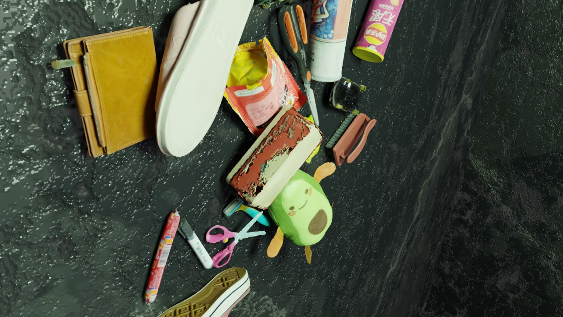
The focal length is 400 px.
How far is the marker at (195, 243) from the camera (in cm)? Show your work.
Edge pixels: (179, 221), (211, 268)
Physical span across the view: about 9.2 cm
Apparent span = sqrt((211 - 179)^2 + (268 - 221)^2) = 57 px
Distance = focal length * physical span / apparent span = 400 * 9.2 / 57 = 64.6 cm
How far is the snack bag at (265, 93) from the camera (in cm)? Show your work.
Edge pixels: (251, 42), (297, 109)
Physical span across the view: about 13.5 cm
Apparent span = sqrt((297 - 251)^2 + (109 - 42)^2) = 81 px
Distance = focal length * physical span / apparent span = 400 * 13.5 / 81 = 66.7 cm
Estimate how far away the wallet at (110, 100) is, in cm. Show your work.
Edge pixels: (101, 33), (101, 154)
Physical span across the view: about 13.7 cm
Apparent span = 154 - 33 = 121 px
Distance = focal length * physical span / apparent span = 400 * 13.7 / 121 = 45.3 cm
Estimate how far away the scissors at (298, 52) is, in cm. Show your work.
Edge pixels: (294, 1), (317, 125)
Physical span across the view: about 21.8 cm
Apparent span = sqrt((317 - 294)^2 + (125 - 1)^2) = 126 px
Distance = focal length * physical span / apparent span = 400 * 21.8 / 126 = 69.2 cm
